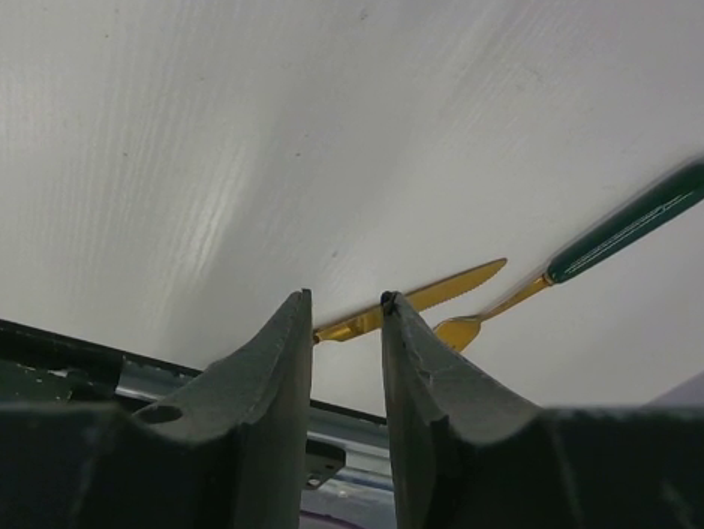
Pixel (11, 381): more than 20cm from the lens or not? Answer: yes
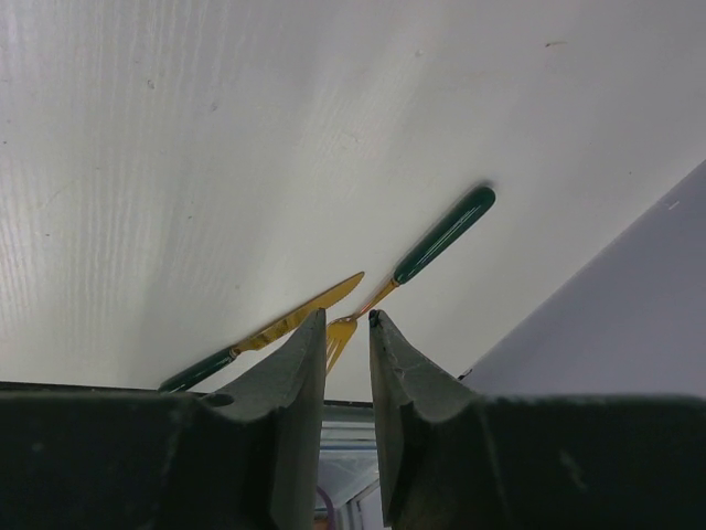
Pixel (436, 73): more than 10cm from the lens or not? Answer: yes
